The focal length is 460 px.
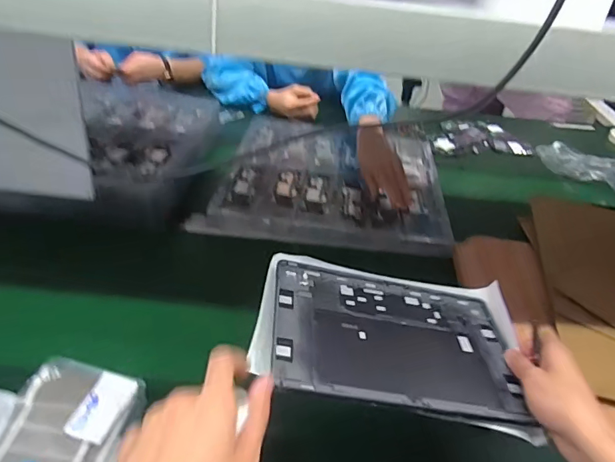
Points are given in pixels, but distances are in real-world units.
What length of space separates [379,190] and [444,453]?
512mm

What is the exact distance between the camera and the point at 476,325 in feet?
1.712

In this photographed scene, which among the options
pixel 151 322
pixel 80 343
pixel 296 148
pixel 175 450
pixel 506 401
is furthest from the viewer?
pixel 296 148

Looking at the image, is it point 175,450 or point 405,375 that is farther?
point 405,375

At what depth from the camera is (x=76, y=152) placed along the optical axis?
69.8cm

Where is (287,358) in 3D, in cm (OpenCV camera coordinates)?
(-1.5, 10.9, 41.3)

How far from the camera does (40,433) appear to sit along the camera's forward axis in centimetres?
49.6

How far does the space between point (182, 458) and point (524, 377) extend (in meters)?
0.312

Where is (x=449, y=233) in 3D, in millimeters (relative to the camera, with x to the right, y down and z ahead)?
(265, 3, 841)

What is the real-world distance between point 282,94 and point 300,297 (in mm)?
837

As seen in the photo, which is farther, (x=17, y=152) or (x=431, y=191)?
(x=431, y=191)

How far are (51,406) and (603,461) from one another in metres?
0.587

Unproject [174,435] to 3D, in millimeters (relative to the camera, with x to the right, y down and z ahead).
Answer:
(-76, 117, 286)

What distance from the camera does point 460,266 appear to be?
2.509ft

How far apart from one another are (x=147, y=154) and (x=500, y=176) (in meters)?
0.850

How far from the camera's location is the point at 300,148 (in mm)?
1044

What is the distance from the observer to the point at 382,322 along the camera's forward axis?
19.11 inches

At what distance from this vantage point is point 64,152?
69.4cm

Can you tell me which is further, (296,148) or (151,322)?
(296,148)

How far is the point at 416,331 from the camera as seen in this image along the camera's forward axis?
0.489 m

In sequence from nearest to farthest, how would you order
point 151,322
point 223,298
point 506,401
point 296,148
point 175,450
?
point 175,450, point 506,401, point 151,322, point 223,298, point 296,148

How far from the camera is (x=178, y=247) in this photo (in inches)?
35.40

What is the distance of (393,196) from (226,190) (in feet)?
1.045
